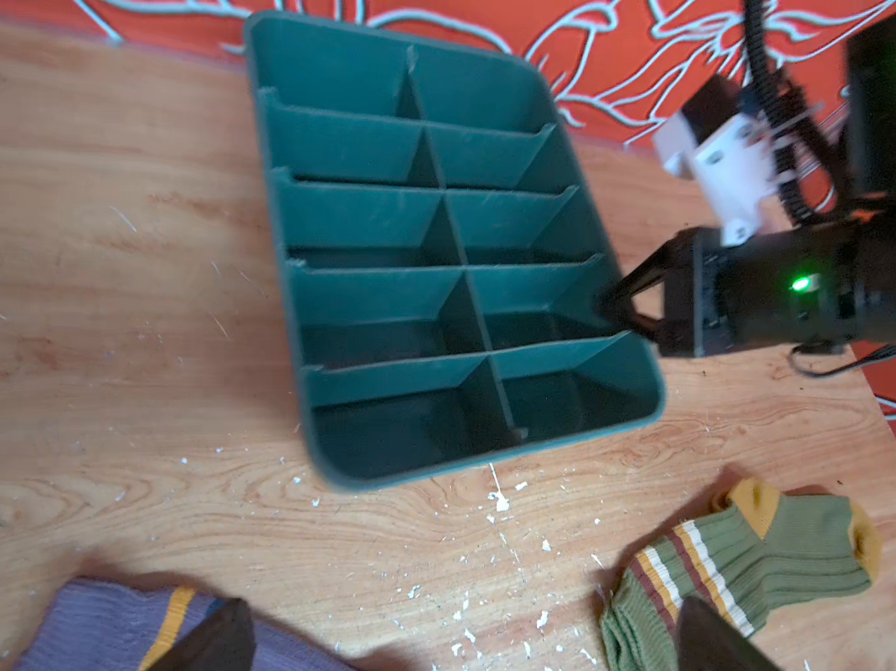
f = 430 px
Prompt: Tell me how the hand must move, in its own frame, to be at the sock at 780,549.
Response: Right: 0.284 m, then down: 0.212 m, then forward: 0.211 m.

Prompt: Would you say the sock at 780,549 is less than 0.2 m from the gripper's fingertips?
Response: No.

